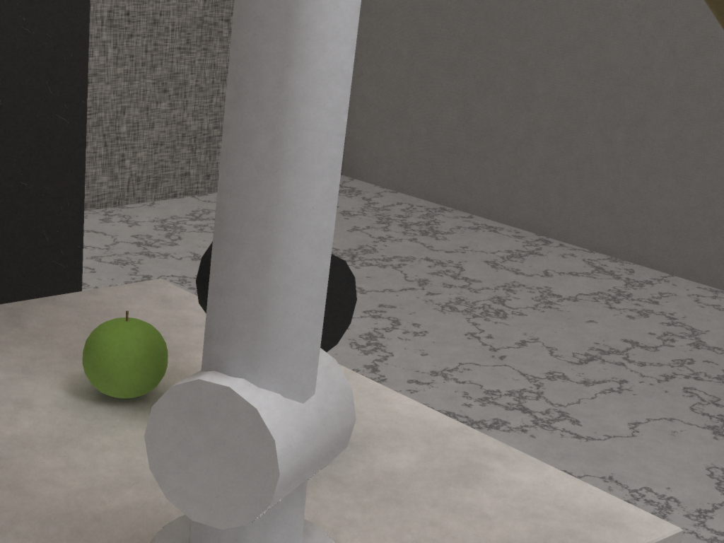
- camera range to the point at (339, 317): 4 ft.
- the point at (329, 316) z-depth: 4 ft.
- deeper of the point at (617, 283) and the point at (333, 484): The point at (617, 283).
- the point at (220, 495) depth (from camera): 3 ft.
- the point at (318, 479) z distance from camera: 4 ft.
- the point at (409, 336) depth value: 13 ft.
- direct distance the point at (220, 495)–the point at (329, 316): 1 ft.
